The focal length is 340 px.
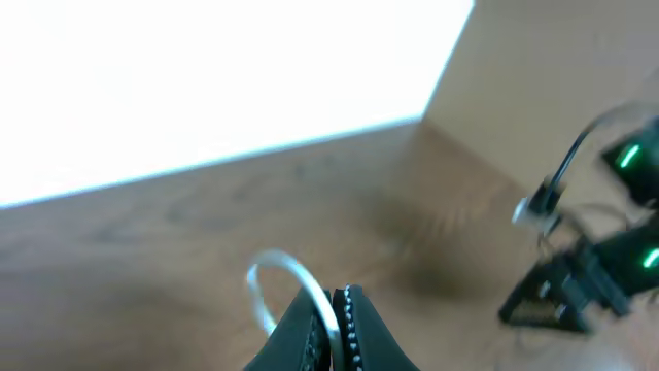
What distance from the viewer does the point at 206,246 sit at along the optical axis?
1.570 ft

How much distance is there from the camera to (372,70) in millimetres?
752

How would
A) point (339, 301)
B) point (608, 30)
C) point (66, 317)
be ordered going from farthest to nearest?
point (608, 30) > point (66, 317) > point (339, 301)

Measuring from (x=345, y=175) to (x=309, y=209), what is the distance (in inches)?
5.84

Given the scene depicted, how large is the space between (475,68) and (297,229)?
26.45 inches

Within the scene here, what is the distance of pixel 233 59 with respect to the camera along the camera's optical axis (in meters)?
0.52

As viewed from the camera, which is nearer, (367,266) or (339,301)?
(339,301)

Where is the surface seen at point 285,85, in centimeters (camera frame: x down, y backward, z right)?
(-18.6, -61.7, -8.6)

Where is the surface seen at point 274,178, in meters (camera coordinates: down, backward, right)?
(-0.014, -0.641, -0.110)

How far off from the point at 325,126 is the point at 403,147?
241 millimetres

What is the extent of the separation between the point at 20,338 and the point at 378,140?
2.469ft

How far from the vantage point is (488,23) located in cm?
83.3

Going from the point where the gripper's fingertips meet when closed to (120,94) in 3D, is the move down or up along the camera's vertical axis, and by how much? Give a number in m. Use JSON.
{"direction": "up", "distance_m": 0.156}

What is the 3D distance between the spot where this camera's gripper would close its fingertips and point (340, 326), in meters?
0.01

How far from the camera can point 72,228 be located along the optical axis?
439 millimetres

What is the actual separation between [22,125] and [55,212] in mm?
123

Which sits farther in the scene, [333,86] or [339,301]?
[333,86]

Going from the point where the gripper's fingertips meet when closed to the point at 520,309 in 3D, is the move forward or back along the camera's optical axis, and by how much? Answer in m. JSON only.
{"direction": "forward", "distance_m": 0.225}

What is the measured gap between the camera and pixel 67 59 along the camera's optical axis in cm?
38.1

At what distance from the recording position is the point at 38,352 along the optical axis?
32.7 cm

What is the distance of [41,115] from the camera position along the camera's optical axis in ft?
1.31

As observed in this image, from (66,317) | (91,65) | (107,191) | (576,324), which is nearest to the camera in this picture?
(576,324)

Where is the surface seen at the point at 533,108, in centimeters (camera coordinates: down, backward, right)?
(-18.9, -81.0, 49.2)

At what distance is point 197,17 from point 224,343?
1.367ft

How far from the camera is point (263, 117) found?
0.63 meters

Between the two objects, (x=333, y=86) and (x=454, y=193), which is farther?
(x=454, y=193)

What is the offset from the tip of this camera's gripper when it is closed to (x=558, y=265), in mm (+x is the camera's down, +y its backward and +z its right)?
(38, -205, 206)
